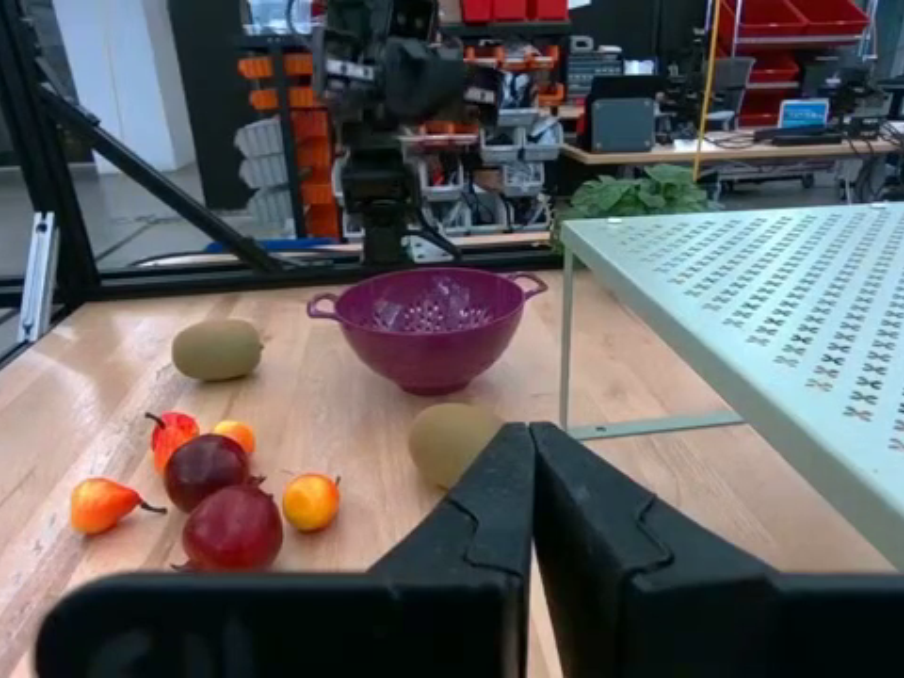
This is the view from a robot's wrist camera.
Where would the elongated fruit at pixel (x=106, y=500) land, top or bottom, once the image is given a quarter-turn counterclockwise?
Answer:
bottom
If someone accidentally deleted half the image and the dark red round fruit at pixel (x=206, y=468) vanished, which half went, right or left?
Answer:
left
